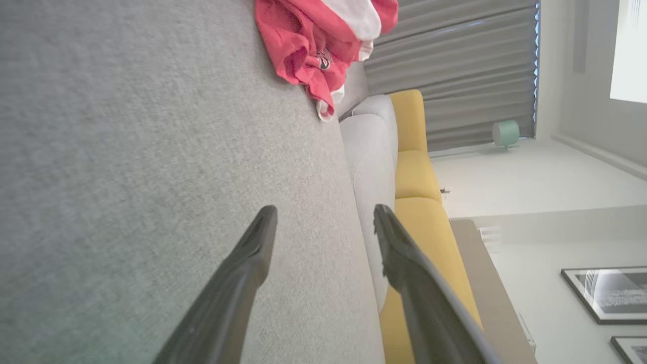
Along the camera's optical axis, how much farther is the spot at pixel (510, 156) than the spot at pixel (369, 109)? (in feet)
I'd say 3.5 ft.
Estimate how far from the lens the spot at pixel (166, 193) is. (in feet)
Estimated at 0.4 ft.
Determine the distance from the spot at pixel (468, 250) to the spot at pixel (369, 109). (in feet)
About 3.9 ft.
